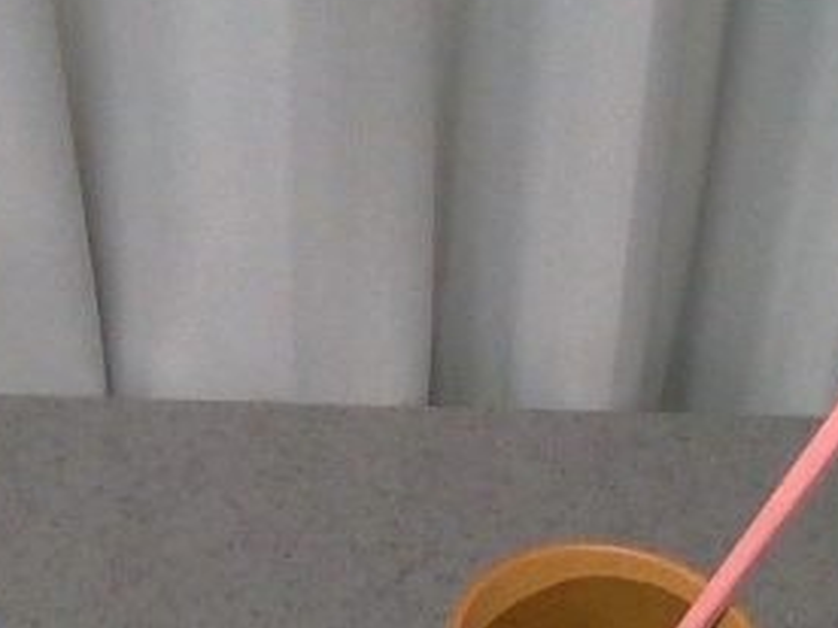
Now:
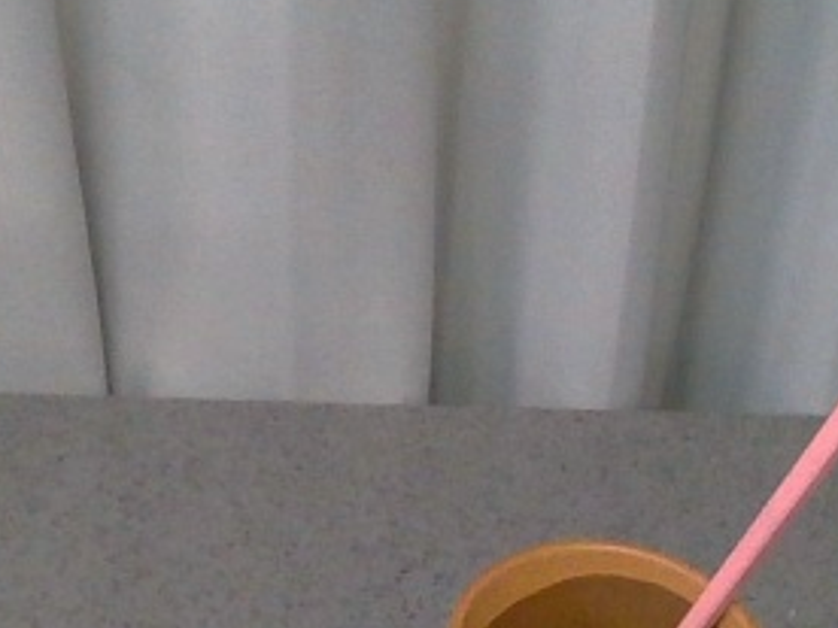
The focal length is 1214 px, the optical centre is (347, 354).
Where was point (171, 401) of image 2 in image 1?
[171, 403]
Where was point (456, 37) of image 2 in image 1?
[455, 40]
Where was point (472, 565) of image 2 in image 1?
[471, 567]
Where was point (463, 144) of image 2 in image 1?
[462, 146]
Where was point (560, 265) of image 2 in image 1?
[559, 267]
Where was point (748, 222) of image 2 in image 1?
[746, 224]
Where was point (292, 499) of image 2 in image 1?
[292, 500]
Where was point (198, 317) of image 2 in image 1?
[198, 318]
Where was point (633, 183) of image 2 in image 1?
[631, 185]
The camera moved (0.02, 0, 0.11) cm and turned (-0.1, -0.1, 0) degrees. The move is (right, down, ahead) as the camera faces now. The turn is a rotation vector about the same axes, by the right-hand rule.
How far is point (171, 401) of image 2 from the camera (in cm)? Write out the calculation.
In image 1: (171, 403)
Lens distortion: small
With the camera's turn undone = (171, 403) rotated by (0.1, 0.1, 0) degrees = (173, 401)
Parallax in x = 173 − 171 = 2 px, too small to triangulate
Estimated depth ≈ 63.6 cm
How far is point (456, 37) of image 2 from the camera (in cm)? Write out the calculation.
In image 1: (455, 40)
Lens distortion: small
With the camera's turn undone = (455, 40) rotated by (0.1, 0.1, 0) degrees = (457, 38)
Parallax in x = 457 − 456 = 1 px, too small to triangulate
Estimated depth ≈ 57.7 cm
